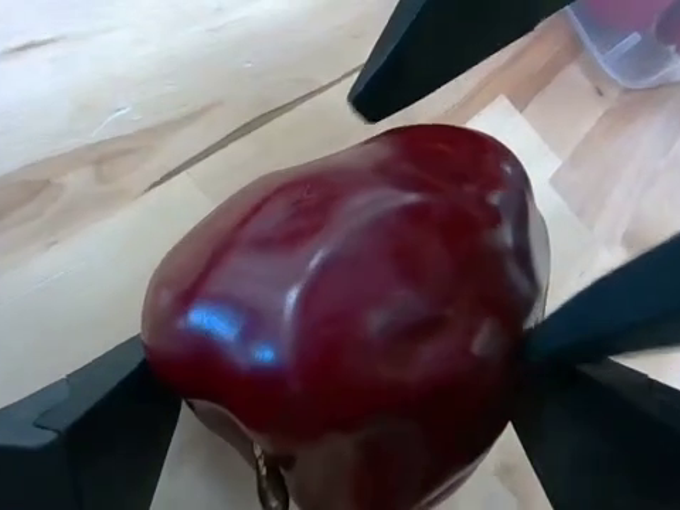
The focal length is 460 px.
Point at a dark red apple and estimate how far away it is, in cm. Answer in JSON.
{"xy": [339, 312], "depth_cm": 6.6}
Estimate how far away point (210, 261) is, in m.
0.073
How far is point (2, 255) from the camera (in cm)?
11.2
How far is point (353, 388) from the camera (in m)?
0.065
